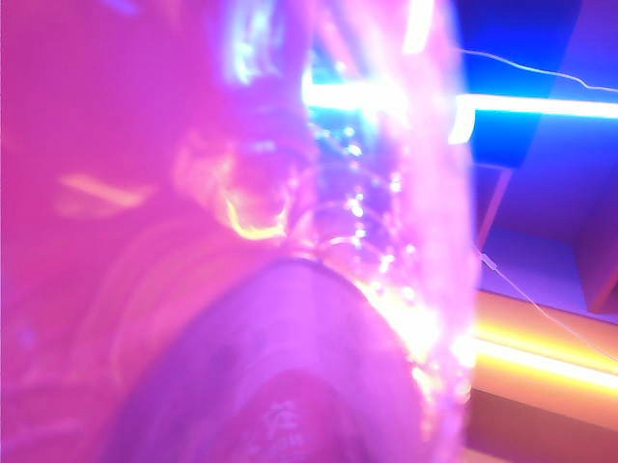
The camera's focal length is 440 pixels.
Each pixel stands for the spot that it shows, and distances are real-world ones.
1. I'd like to know the distance between pixel column 533, row 14 and pixel column 585, row 93. Use a full sentence.
The Euclidean distance from pixel column 533, row 14 to pixel column 585, row 93 measures 0.44 m.
2. Would pixel column 598, row 370 be farther from the viewpoint than pixel column 485, row 94? Yes or no?
yes
3. Depth estimate for pixel column 585, row 93, please. Use a full sentence.
Pixel column 585, row 93 sits 1.26 m from the camera.
